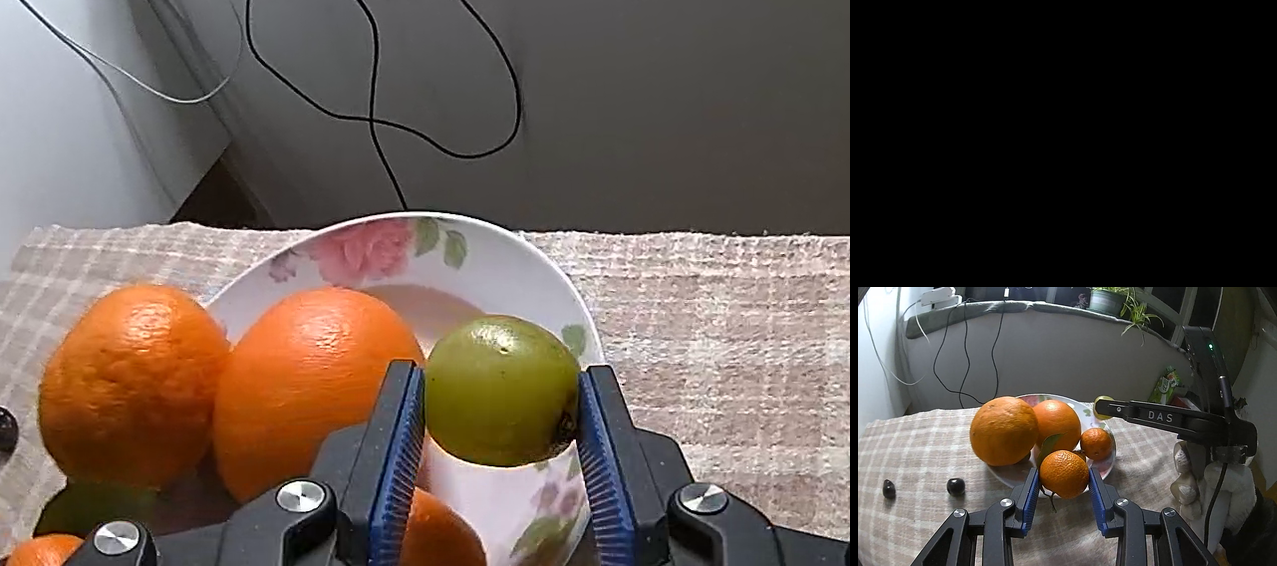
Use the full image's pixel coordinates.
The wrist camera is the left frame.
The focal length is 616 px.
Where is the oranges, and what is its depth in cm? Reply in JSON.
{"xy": [130, 386], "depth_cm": 14.4}
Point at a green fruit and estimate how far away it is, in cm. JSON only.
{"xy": [500, 389], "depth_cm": 11.3}
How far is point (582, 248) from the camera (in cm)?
24.2
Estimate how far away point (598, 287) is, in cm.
22.6
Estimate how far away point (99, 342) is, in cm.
14.7
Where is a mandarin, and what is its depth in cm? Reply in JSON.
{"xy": [435, 561], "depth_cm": 11.7}
